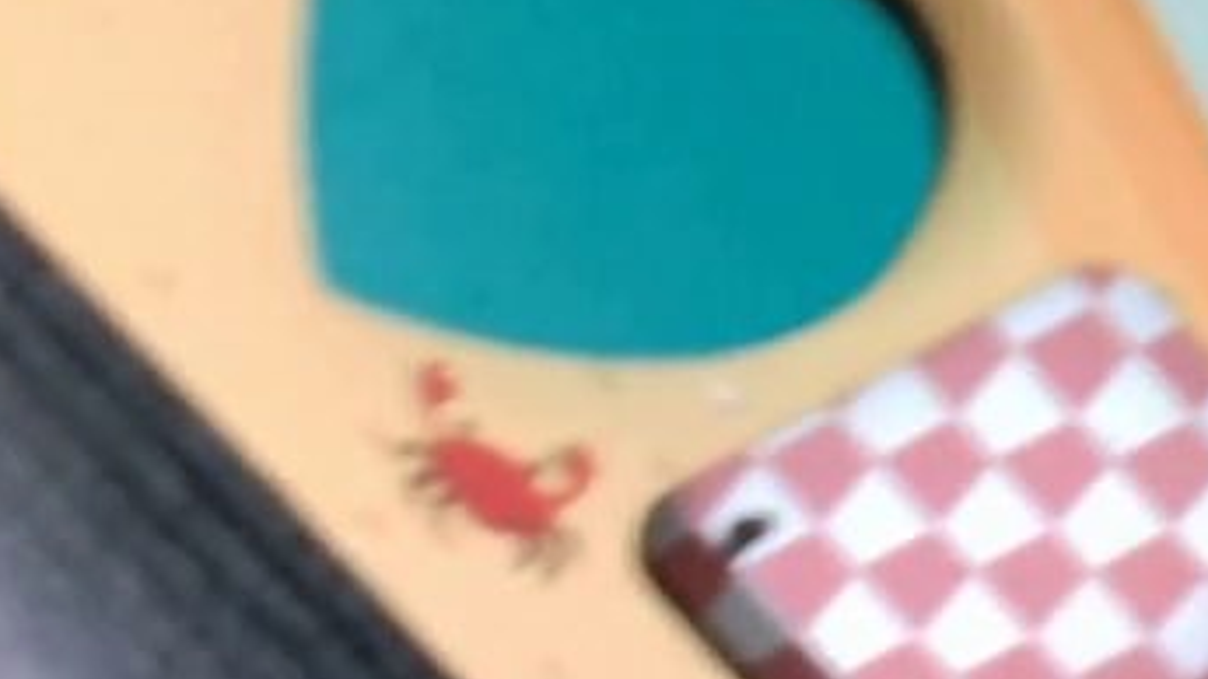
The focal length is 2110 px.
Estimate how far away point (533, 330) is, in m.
0.117
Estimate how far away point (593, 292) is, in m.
0.116
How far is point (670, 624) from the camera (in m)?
0.125
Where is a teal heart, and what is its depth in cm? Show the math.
Location: (621, 127)
Edges: (313, 29), (912, 29)
Apparent size = 912 - 313 = 599 px
Real size ≈ 3.2 cm
Distance from the camera = focal length · real size / apparent size = 2110 · 3.2 / 599 = 11.3 cm
